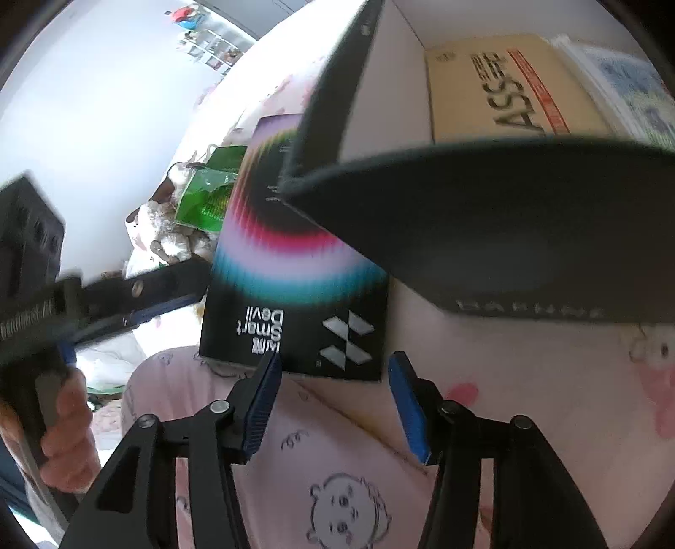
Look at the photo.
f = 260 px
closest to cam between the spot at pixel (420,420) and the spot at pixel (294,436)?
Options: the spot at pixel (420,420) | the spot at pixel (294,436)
the spot at pixel (420,420)

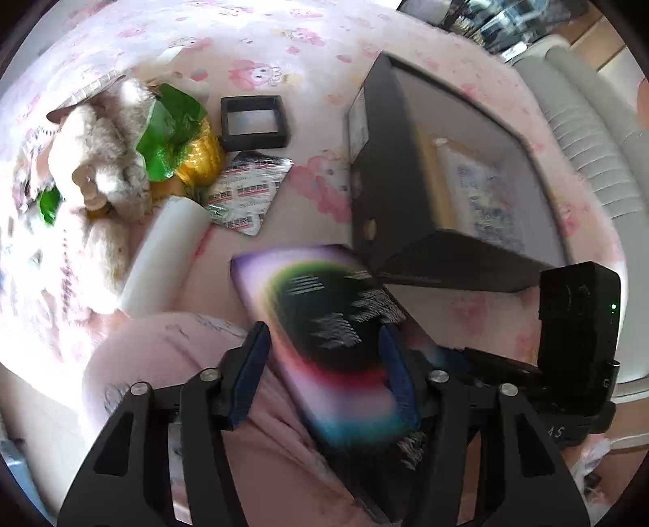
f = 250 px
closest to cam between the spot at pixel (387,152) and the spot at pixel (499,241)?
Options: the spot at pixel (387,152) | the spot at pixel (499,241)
the spot at pixel (387,152)

